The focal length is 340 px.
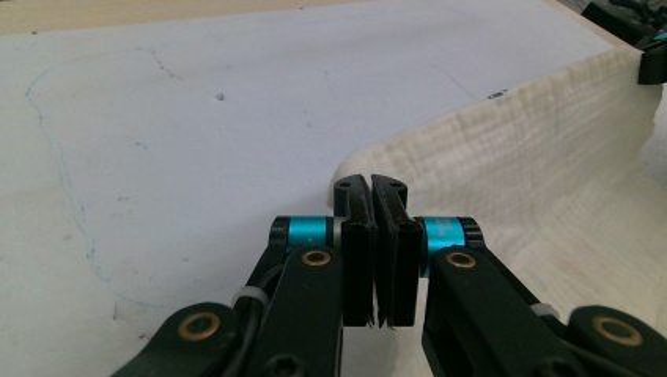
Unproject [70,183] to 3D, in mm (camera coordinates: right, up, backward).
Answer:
(-125, 3, -160)

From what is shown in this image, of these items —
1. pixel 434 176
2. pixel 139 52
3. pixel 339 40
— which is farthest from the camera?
pixel 339 40

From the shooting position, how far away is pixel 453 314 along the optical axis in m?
0.06

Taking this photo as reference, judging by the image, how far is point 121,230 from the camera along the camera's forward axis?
153 millimetres

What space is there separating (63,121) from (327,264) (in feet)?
0.62

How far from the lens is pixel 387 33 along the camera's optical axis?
0.33 m

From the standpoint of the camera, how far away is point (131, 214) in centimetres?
15.8

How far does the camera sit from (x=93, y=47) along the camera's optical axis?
22.0 cm

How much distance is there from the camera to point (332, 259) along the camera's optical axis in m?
0.07

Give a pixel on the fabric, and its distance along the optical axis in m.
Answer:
(502, 165), 0.193 m

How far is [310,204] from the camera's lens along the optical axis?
184mm

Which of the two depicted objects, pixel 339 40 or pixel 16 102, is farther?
pixel 339 40

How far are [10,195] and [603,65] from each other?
1.100 ft

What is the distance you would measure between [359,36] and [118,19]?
19.0cm

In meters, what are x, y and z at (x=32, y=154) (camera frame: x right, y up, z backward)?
(-0.147, 0.017, -0.165)

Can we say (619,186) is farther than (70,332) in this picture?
Yes

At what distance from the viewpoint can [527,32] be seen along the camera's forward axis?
1.355 feet

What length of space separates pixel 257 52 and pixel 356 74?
78 mm
